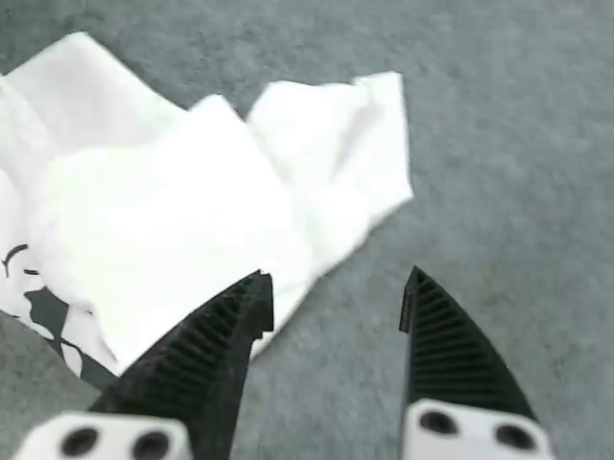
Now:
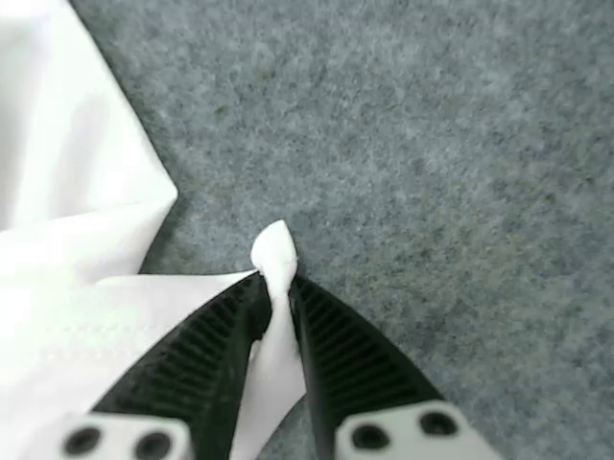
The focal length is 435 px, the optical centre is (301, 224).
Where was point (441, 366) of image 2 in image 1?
[494, 309]
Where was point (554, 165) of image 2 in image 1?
[575, 224]
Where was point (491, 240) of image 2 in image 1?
[538, 250]
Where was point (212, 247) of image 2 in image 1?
[410, 208]
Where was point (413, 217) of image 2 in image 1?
[507, 226]
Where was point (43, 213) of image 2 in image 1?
[349, 163]
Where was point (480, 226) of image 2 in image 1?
[535, 241]
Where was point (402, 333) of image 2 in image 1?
[482, 284]
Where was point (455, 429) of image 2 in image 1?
on the gripper
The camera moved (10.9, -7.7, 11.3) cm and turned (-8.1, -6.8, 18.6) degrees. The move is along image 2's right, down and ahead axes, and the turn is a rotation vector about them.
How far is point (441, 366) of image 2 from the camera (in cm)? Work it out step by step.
In image 1: (494, 309)
Lens distortion: small
Without the rotation = (494, 309) rotated by (8.1, 6.8, -18.6) degrees = (565, 173)
Parallax in y = 173 - 366 = -193 px
Pixels from centre = 173 - 224 = -51 px
Depth = (focal length × move down - pixels from centre × move ahead) / parallax = (435 × (-7.7) - (-51) × 11.3) / (-193) = (-3349.5 - (-576.3)) / (-193) = -2773.2 / (-193) = 14.4 cm
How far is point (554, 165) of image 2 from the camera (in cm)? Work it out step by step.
In image 1: (575, 224)
Lens distortion: small
Without the rotation = (575, 224) rotated by (8.1, 6.8, -18.6) degrees = (634, 53)
Parallax in y = 53 - 165 = -112 px
Pixels from centre = 53 - 224 = -171 px
Depth = (focal length × move down - pixels from centre × move ahead) / parallax = (435 × (-7.7) - (-171) × 11.3) / (-112) = (-3349.5 - (-1932.3)) / (-112) = -1417.2 / (-112) = 12.7 cm
